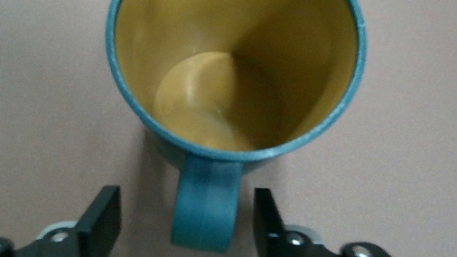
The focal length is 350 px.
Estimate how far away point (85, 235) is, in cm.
12.0
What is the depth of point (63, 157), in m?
0.185
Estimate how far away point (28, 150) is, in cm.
18.5
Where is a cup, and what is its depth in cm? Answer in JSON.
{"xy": [237, 38], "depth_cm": 19.3}
